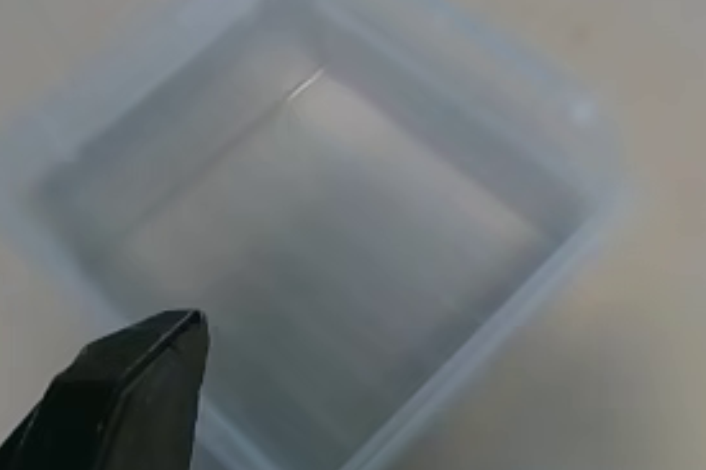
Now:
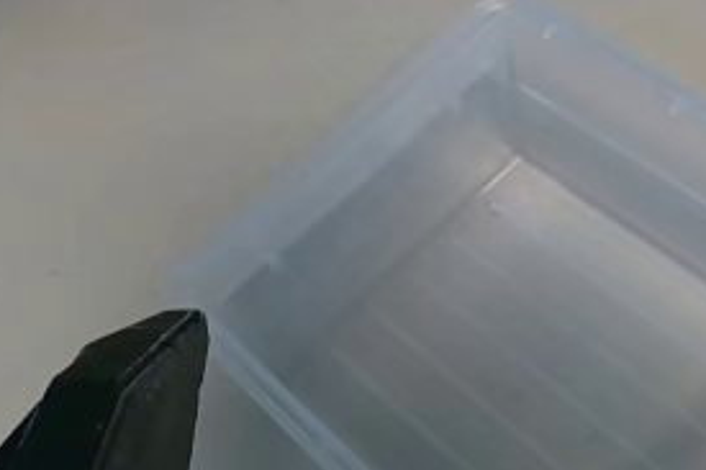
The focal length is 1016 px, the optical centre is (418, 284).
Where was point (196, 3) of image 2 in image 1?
out of view
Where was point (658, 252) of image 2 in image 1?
[441, 158]
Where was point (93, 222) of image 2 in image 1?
out of view
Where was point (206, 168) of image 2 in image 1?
[17, 72]
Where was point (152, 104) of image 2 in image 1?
out of view
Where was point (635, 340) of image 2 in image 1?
[414, 237]
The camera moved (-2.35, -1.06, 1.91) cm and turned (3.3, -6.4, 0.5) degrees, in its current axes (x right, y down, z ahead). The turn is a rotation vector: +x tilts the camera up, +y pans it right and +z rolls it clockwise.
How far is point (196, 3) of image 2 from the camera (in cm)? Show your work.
Match in image 1: out of view, so can't triangulate
Depth by eye: about 34.1 cm
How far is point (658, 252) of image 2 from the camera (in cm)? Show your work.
Match in image 1: (441, 158)
Lens distortion: small
Corrected for the turn = (441, 158) rotated by (-3.3, 6.4, -0.5) degrees = (554, 216)
Parallax in x = 554 - 658 = -104 px
Pixels from centre = 554 - 418 = 136 px
Depth = (focal length * move right - pixels from centre * move ahead) / parallax = (1016 * (-2.35) - 136 * 1.91) / (-104) = (-2387.6 - 259.76) / (-104) = -2647.36 / (-104) = 25.5 cm
